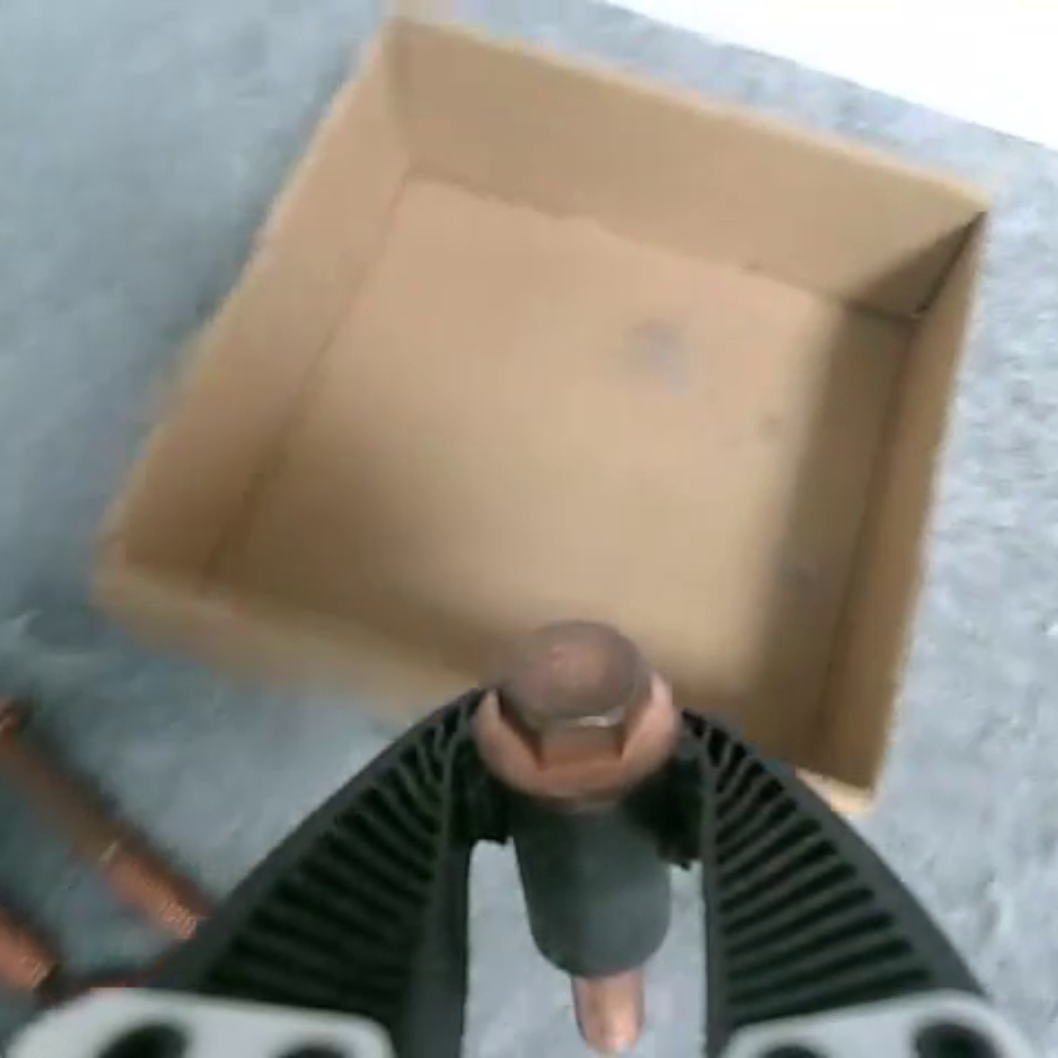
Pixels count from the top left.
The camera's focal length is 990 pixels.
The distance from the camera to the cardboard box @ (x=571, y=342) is 27 cm.
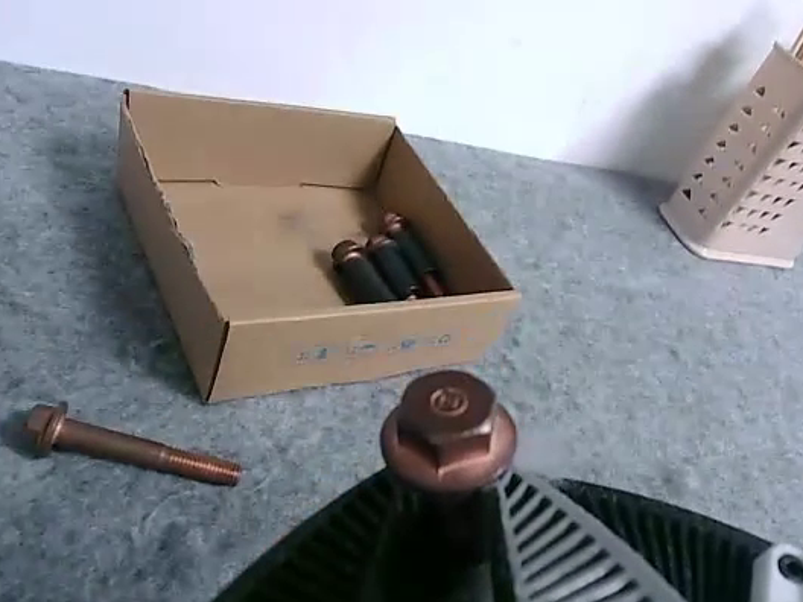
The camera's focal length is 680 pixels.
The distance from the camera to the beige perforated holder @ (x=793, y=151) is 54 cm.
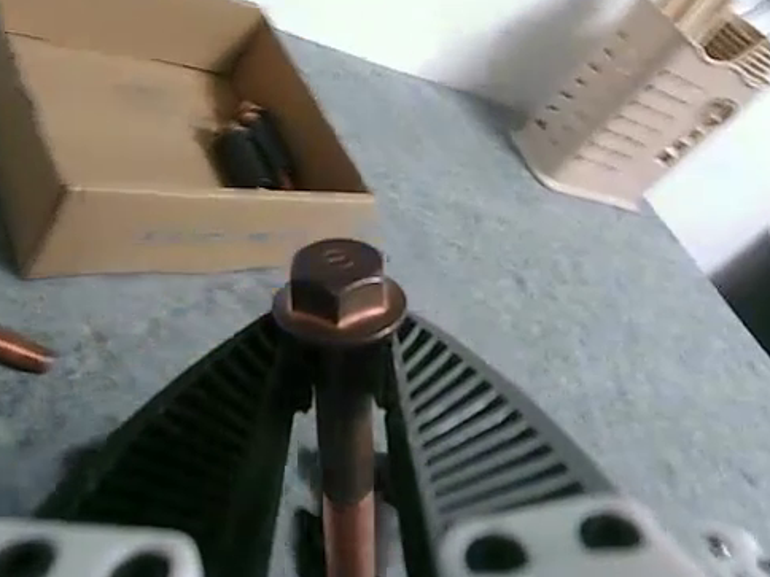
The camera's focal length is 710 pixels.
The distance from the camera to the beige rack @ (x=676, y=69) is 56 cm.
